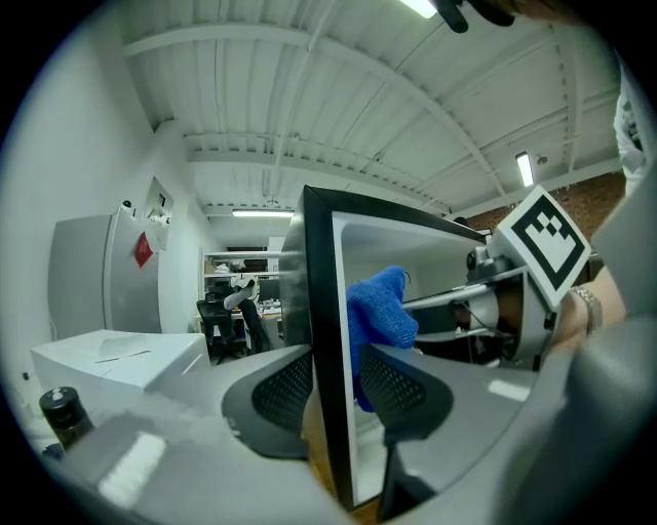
[request] Pixel (x=362, y=169) closer than pixel (x=332, y=315)?
[reply] no
[request] Pixel (x=349, y=152) closer than pixel (x=293, y=180)?
[reply] yes
[request] Depth reading at pixel (x=211, y=311)?
[reply] 1.92 metres
[request] Pixel (x=211, y=311) to pixel (x=337, y=149), how far?
[reply] 2.95 metres
